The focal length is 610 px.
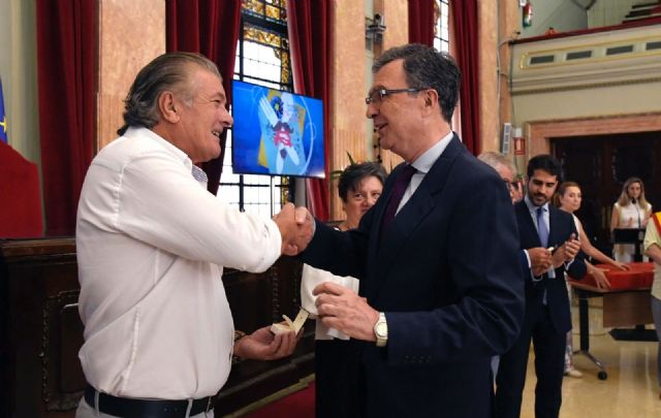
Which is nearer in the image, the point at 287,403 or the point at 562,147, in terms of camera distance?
the point at 287,403

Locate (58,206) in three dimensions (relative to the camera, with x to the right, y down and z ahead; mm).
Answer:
(-1708, -13, 3852)

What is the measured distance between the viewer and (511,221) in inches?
57.5

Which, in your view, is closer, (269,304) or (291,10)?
(269,304)

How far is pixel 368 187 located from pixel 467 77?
667 cm

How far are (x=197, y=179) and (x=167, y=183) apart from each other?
0.98ft

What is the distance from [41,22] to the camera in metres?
3.80

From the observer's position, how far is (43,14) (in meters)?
3.81

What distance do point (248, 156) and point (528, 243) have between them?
7.06 ft

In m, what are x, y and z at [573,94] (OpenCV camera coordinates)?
(4.16, -1.96, 10.50)

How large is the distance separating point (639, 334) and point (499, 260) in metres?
5.86

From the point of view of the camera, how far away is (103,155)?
4.82 ft

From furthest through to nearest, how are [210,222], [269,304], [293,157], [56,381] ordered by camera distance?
[293,157]
[269,304]
[56,381]
[210,222]

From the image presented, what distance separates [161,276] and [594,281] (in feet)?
15.0

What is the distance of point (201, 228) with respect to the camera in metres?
1.36

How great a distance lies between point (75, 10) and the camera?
12.9 ft

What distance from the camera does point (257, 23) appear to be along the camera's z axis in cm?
630

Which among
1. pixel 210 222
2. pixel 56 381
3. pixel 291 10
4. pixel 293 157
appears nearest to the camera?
pixel 210 222

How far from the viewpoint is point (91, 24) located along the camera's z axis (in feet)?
13.3

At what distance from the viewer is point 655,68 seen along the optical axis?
973cm

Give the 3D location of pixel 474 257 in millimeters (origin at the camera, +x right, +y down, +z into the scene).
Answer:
(327, 110, 1391)

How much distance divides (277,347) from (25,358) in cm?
123

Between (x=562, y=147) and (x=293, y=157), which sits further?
(x=562, y=147)
